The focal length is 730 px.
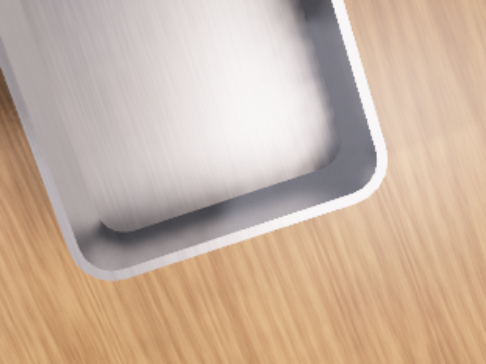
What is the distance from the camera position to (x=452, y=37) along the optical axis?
368 millimetres

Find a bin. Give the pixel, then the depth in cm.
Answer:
[158,15], 35.1 cm

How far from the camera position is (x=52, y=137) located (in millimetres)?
317

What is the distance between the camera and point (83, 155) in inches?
14.13

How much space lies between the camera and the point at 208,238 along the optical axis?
0.31 m

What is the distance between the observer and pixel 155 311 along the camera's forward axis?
379mm

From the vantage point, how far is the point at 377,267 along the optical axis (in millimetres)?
385
